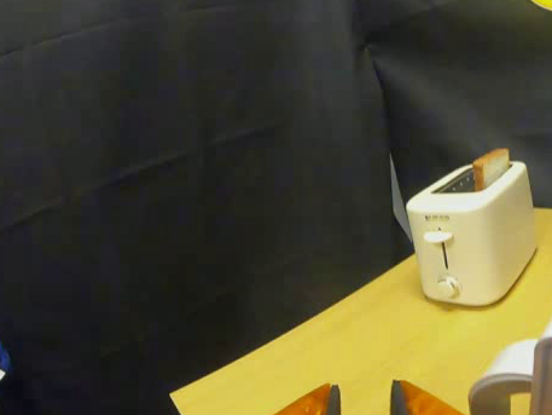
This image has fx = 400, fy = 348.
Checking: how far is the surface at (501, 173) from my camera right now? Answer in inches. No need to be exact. 18 in
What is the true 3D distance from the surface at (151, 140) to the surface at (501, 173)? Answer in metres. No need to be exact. 0.62 m
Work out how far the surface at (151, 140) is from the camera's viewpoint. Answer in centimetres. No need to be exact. 74 cm
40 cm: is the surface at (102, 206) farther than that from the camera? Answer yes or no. Yes
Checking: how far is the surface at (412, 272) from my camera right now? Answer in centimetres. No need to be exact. 62 cm
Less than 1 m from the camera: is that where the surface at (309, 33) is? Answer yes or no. Yes
